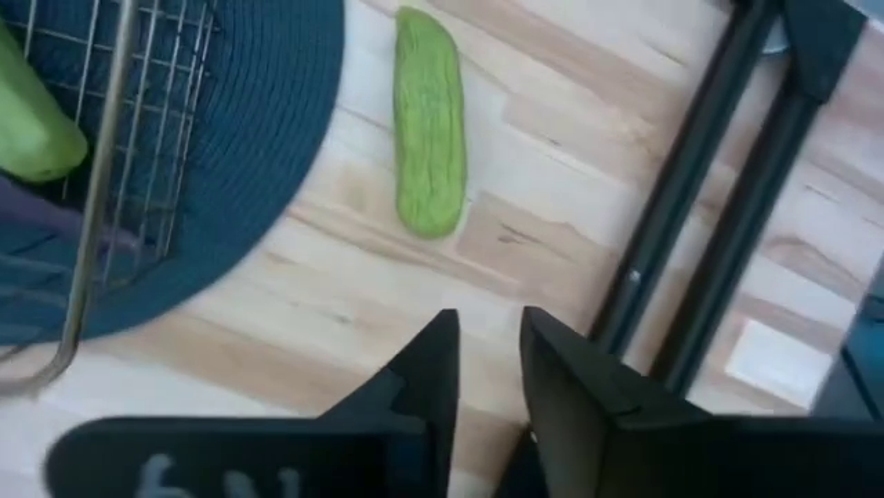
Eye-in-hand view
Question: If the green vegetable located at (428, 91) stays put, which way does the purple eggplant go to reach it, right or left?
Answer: right

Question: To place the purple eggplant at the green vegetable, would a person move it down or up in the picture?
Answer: up

